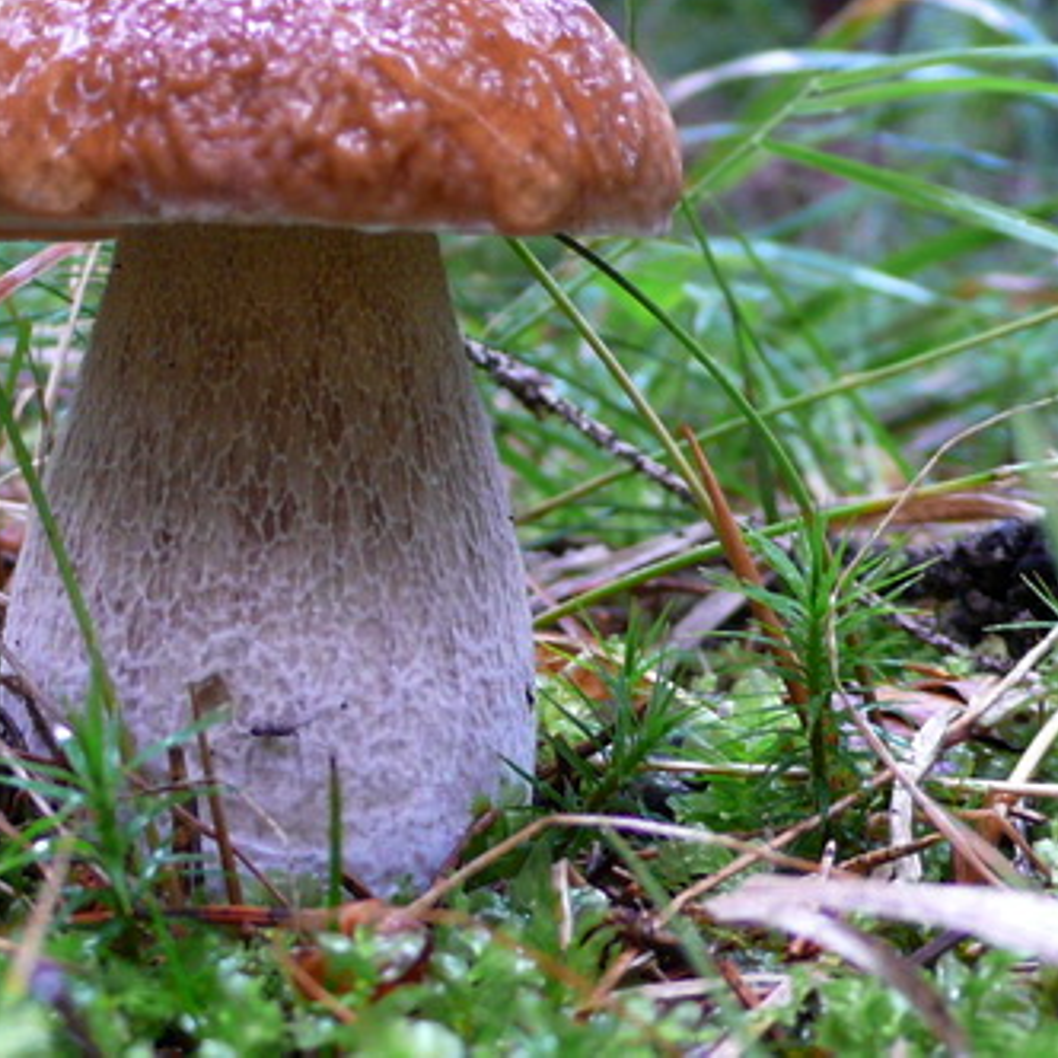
How much jaw opening does the mushroom stem base require? In centimeters, please. No need to be exact.

6

What's the spatial distance between the brown mushroom cap at column 285, row 84 and the mushroom stem base at column 294, row 540? In centimeters, please. No need to be exact.

6

Depth estimate for the mushroom stem base, please. In centimeters, please. No need to be exact.

26

